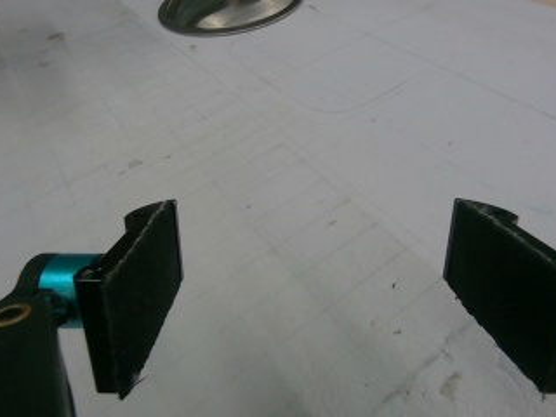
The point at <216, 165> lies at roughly 0.22 m from the camera.
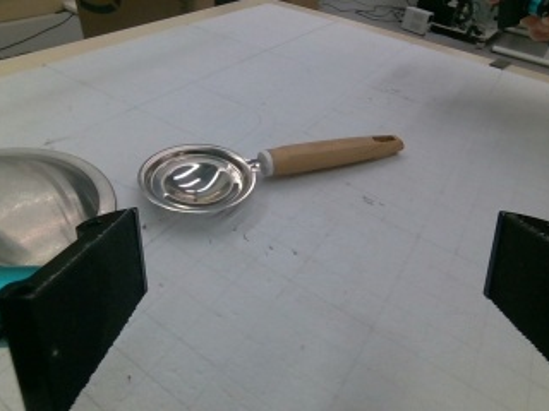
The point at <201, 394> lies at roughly 0.15 m from the camera.
